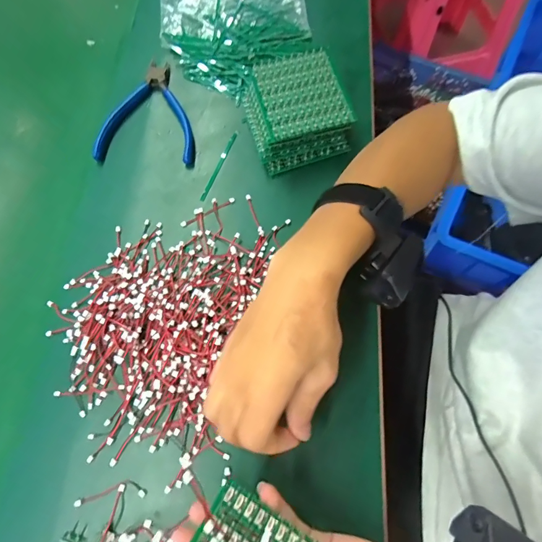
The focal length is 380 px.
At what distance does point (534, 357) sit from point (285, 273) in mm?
258

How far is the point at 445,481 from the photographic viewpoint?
1.377 ft

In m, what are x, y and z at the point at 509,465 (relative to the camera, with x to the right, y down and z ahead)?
(0.236, 0.193, 0.378)

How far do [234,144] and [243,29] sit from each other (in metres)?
0.166

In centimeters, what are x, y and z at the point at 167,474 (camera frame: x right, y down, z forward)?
(-8.0, 15.9, 29.8)

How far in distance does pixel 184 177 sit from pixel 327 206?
176 mm

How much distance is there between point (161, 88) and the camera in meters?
0.433

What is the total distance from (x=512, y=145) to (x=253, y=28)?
0.333 metres

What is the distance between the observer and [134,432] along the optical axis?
30.8 centimetres

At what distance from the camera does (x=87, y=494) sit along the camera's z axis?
0.968 ft

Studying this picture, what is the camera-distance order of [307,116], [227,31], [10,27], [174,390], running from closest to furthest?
[174,390] → [307,116] → [227,31] → [10,27]

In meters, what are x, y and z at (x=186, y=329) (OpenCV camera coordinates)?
(-0.072, 0.050, 0.325)

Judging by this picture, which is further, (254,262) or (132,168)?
(132,168)

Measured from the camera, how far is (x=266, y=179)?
39.1 centimetres

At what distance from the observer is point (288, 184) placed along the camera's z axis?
39.8 cm

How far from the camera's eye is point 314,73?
0.372m

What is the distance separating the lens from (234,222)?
14.96 inches

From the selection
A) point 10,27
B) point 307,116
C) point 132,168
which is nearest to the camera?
point 307,116

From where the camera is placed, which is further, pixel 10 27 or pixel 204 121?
pixel 10 27

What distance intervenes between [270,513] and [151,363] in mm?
151

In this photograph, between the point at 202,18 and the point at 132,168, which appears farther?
the point at 202,18

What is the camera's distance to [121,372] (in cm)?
32.4
